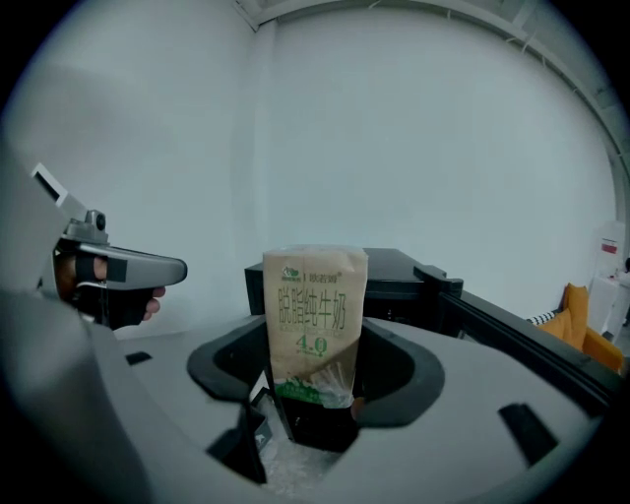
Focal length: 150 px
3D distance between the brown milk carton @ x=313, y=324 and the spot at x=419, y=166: 25 inches
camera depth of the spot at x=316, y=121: 20 inches
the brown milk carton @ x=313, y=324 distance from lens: 3 inches
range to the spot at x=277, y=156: 23 inches
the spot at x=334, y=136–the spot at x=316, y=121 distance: 4 inches
